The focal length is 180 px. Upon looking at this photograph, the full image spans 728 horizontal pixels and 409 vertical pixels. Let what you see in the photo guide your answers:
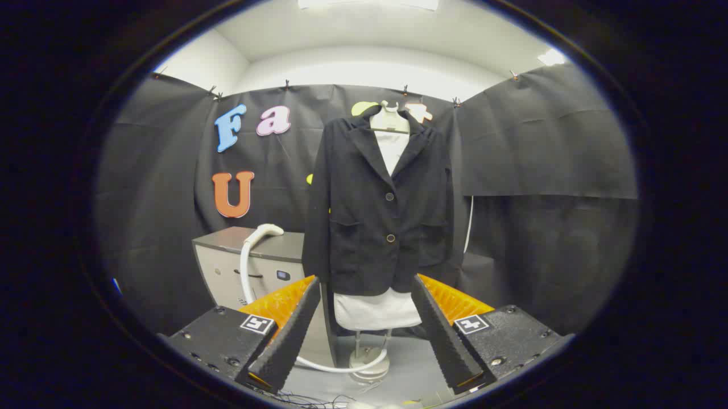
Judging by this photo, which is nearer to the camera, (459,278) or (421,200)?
(421,200)

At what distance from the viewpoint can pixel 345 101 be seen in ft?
3.031

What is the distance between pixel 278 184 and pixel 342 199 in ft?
1.959

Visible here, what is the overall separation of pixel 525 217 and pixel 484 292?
54.3 centimetres

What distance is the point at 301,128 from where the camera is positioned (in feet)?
2.907

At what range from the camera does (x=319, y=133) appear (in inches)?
35.67

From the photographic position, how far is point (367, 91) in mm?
948

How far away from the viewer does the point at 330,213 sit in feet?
1.612

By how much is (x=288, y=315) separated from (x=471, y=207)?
117.0 cm

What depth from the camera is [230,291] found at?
44.6 centimetres

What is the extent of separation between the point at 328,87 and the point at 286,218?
964mm

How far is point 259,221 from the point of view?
88.7 cm

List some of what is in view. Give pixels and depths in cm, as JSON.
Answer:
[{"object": "jacket", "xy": [378, 209], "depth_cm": 49.3}]

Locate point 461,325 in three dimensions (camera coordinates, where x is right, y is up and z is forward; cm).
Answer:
(4.5, -6.7, 6.2)

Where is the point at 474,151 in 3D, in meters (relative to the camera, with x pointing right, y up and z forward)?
(0.618, 0.378, 0.906)

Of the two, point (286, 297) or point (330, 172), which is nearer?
point (286, 297)

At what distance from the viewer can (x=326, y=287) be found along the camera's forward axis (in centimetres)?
51.4

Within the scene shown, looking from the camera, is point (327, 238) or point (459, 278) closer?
point (327, 238)
